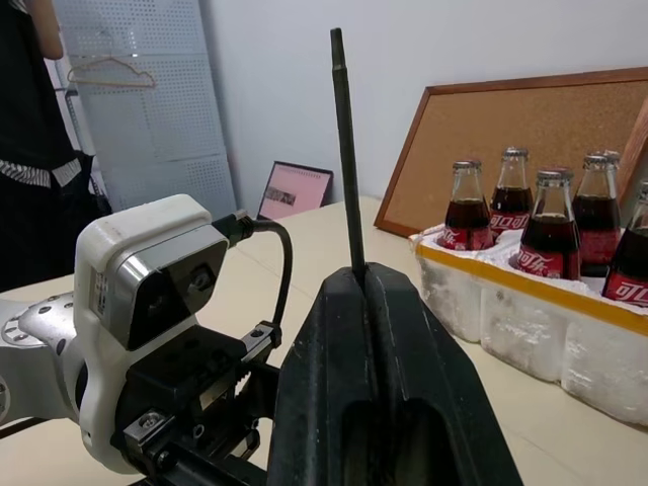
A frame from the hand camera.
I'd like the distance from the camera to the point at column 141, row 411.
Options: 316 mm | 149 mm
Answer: 149 mm
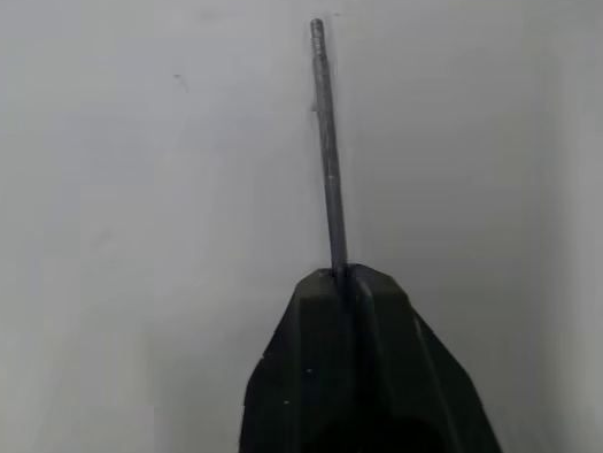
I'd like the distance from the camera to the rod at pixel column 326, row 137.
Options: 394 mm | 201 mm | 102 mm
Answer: 102 mm
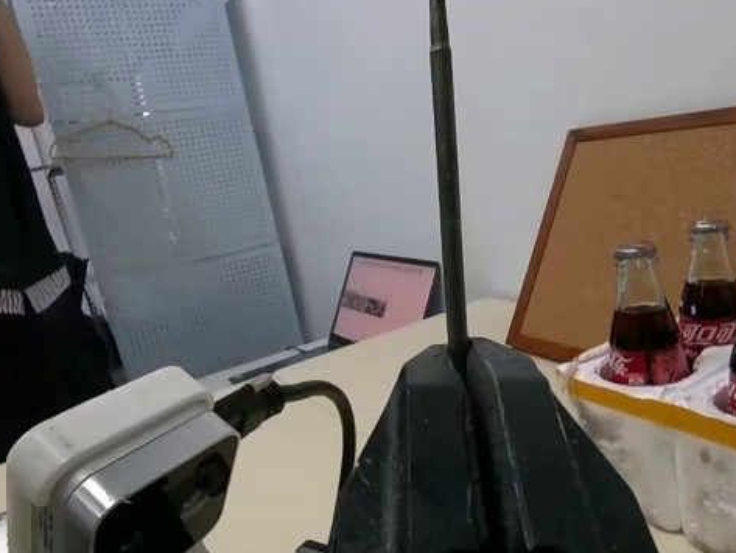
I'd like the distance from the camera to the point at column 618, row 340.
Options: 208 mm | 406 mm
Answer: 406 mm
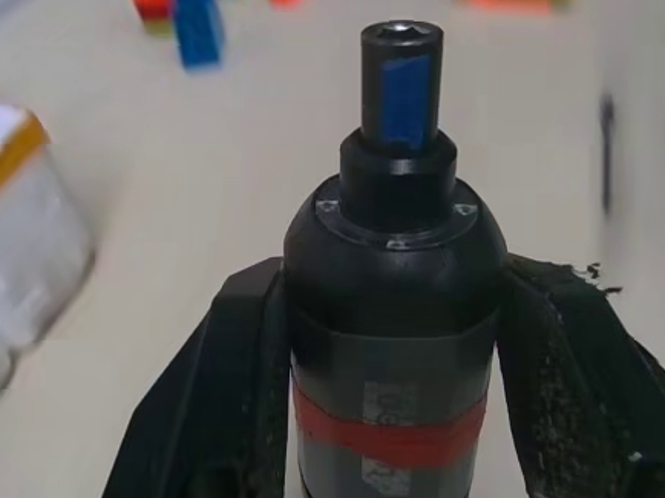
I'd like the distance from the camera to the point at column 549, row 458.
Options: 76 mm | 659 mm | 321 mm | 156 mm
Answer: 76 mm
